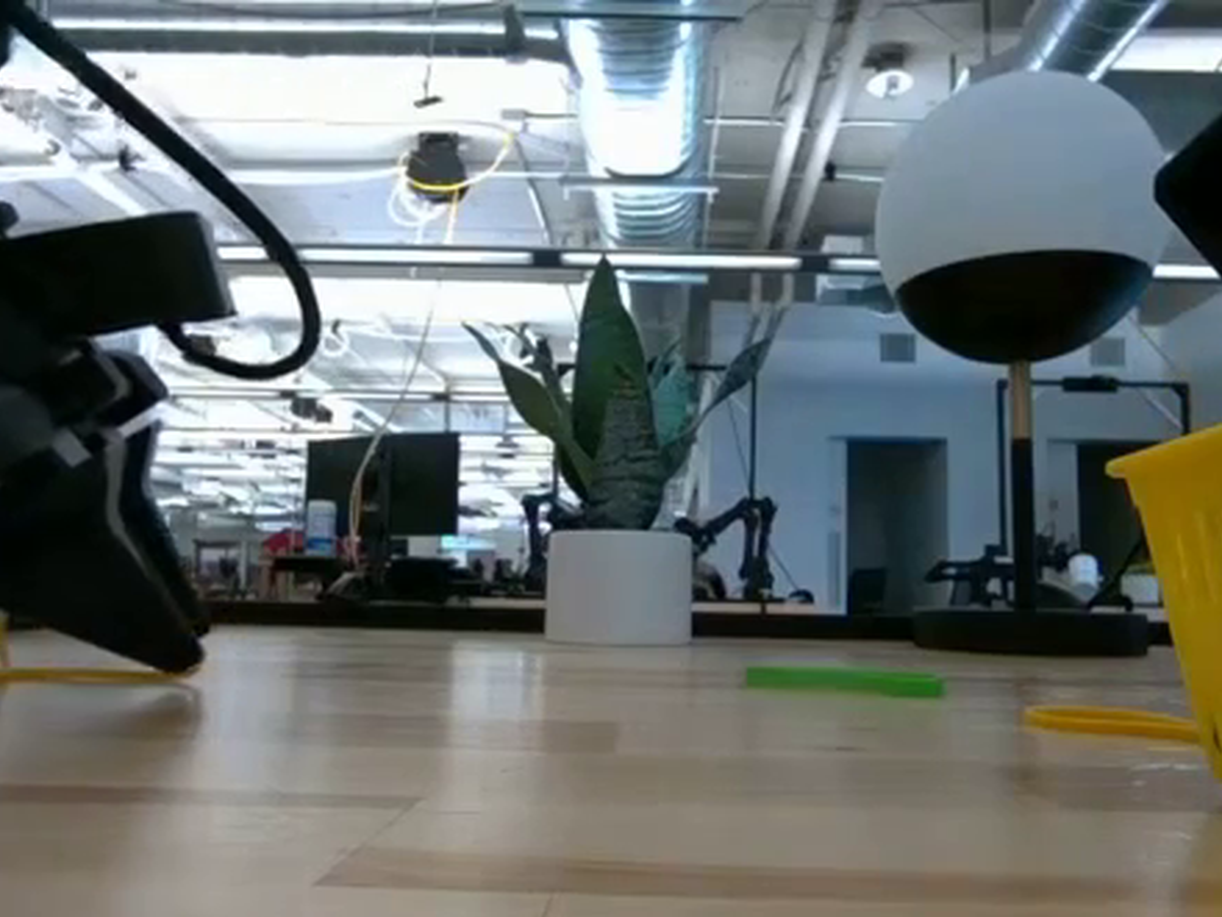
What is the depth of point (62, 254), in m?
0.251
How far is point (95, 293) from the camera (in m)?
0.255
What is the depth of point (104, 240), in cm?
25.3
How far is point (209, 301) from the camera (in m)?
0.268
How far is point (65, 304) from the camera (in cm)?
25.1
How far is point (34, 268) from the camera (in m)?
0.249
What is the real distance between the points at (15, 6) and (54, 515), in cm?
13.1
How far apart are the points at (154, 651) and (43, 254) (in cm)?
12.1
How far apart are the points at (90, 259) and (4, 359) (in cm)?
3.5
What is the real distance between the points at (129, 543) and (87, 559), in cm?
1.2
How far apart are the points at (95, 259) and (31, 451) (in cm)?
7.9
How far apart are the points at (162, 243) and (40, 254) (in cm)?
3.1
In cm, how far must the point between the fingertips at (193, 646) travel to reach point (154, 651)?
2.3
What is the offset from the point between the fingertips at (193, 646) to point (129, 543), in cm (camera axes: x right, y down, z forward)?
-0.1, -3.6, -3.5
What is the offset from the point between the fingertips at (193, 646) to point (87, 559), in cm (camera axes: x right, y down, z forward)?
-1.0, -3.2, -4.0
